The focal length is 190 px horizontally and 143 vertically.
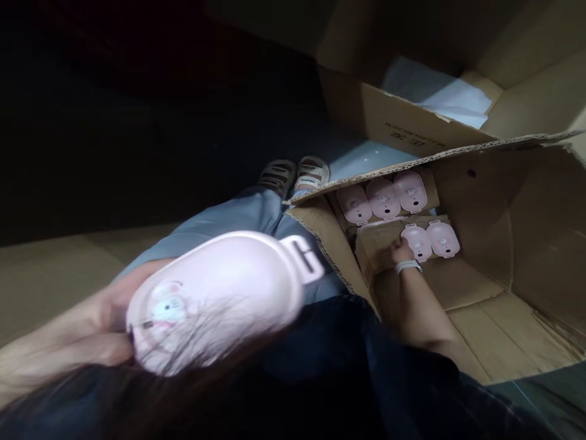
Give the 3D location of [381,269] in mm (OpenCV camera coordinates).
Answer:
(313, 242, 638)

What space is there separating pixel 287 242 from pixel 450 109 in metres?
0.77

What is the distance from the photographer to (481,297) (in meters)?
0.38

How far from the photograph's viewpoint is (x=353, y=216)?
59.9 centimetres

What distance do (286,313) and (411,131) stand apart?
1.702 feet

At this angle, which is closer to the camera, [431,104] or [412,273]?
[412,273]

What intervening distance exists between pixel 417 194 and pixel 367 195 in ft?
0.53

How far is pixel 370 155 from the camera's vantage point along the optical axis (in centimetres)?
62.3

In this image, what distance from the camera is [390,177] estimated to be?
0.54 m

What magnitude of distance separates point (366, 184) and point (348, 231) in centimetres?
24.1

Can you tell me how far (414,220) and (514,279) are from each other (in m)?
0.34

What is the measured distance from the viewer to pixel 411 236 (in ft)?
1.94

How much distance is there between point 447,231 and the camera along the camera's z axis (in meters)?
0.54

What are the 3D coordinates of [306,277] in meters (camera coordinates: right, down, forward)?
(0.008, 0.046, 0.122)

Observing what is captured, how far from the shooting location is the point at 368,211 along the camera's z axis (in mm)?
588

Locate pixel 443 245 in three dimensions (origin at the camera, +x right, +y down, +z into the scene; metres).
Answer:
(0.513, 0.122, 0.546)

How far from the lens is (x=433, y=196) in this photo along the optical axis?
21.39 inches

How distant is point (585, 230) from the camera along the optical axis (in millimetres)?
156

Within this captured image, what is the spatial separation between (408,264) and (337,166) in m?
0.49
